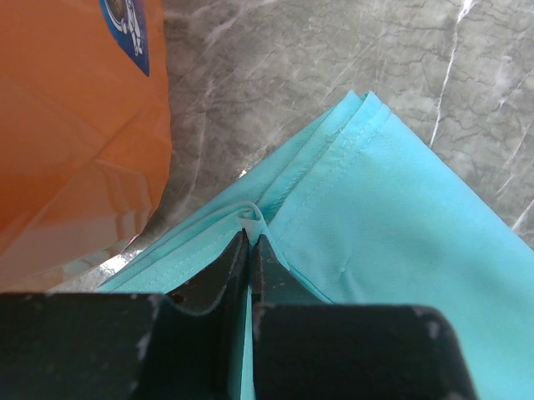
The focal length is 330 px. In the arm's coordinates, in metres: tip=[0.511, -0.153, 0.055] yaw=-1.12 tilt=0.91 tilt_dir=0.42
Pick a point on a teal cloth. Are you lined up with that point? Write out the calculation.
Teal cloth: at (364, 214)
Spot straight below the gripper: (253, 235)
Gap right in the image: about 0.062 m
Gap up in the image: about 0.012 m
Image right, in the arm's axes = (cos(yaw), sin(yaw)) = (cos(-1.12), sin(-1.12)) = (0.436, -0.900)
Image up, in the arm's axes = (-sin(yaw), cos(yaw)) = (0.900, 0.436)
Move = gap right * image right + gap up * image up = 0.062 * (0.436, -0.900) + 0.012 * (0.900, 0.436) = (0.038, -0.051) m
Target = tip + move = (0.511, -0.153) + (0.038, -0.051) = (0.549, -0.204) m
Length of the move = sqrt(0.038^2 + (-0.051)^2) = 0.064 m
Lined up (within 0.02 m)? 0.064 >= 0.02, so no
